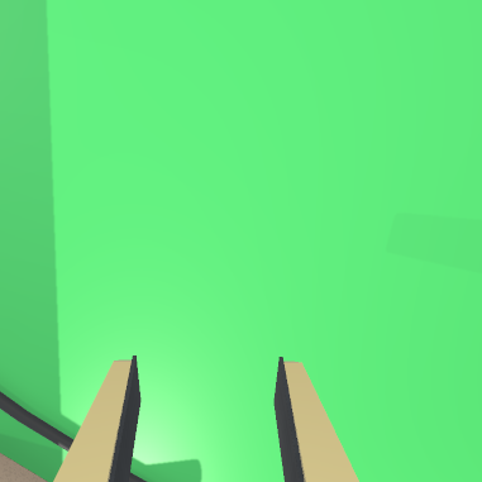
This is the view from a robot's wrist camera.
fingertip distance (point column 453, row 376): 14.4 centimetres
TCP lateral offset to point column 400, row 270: 6.6 centimetres right
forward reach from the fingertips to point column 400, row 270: 7.8 centimetres
